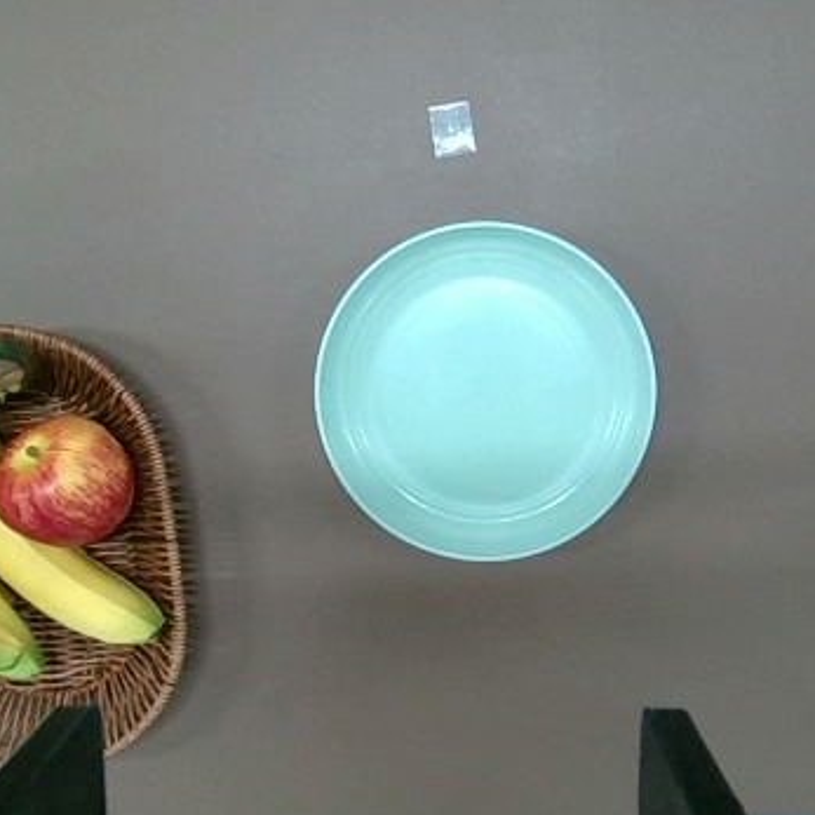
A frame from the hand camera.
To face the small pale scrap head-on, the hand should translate 2.3 cm to the right and 17.4 cm up.
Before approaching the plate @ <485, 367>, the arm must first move 4.1 cm to the right and 3.8 cm up.
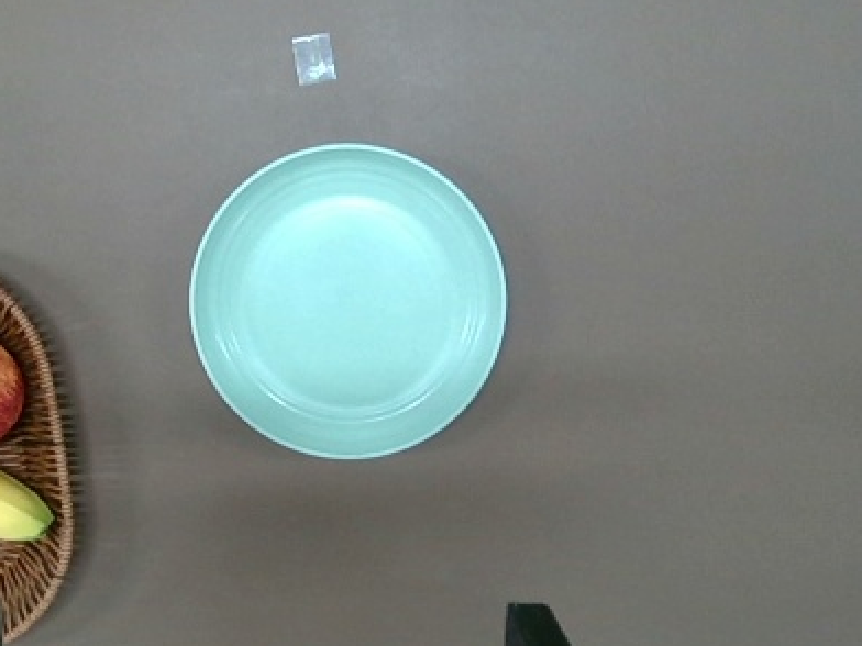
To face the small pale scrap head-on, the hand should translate 1.3 cm to the right and 17.5 cm up.
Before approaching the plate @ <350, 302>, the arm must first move 3.6 cm to the right and 2.7 cm up.
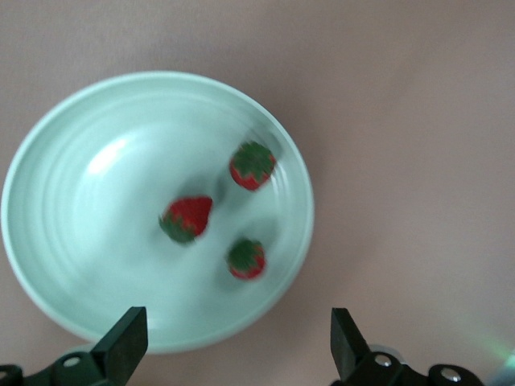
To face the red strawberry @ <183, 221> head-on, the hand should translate 4.1 cm to the left and 4.2 cm up.
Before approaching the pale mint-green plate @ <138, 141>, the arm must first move 7.2 cm to the left and 9.5 cm up.
